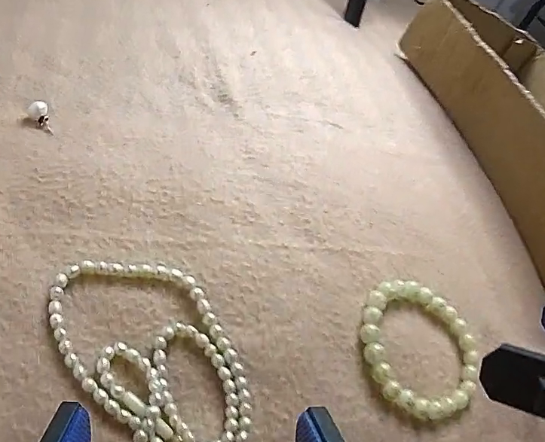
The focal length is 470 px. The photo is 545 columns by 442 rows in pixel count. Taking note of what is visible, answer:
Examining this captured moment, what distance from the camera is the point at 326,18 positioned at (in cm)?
34.2

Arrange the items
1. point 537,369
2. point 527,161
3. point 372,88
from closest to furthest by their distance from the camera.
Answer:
point 537,369, point 527,161, point 372,88

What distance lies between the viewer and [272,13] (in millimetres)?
310

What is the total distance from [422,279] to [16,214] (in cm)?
16.7

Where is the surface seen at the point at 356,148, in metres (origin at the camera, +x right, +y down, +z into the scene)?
(0.044, -0.038, 0.239)

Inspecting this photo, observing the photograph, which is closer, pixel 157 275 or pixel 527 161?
pixel 157 275

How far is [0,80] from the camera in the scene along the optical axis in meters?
0.18

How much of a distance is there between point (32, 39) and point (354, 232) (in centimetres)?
18.4

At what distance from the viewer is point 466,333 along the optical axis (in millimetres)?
188

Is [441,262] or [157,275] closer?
[157,275]

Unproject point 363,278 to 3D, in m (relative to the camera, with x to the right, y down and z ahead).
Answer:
(0.037, 0.022, 0.186)

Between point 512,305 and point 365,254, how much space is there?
0.10m

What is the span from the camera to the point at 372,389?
0.16m

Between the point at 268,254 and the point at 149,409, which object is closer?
the point at 149,409

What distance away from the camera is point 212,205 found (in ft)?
0.58

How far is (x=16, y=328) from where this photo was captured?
12.1 centimetres

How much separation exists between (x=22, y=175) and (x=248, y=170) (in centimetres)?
9.2

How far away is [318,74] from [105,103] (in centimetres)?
13.4

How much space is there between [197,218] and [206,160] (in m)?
0.03

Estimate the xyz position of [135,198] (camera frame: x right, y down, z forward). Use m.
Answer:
(-0.050, -0.009, 0.166)

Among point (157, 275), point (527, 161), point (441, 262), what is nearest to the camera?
point (157, 275)

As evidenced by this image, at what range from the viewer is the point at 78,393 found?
0.12 m

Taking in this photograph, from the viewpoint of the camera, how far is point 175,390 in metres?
0.13
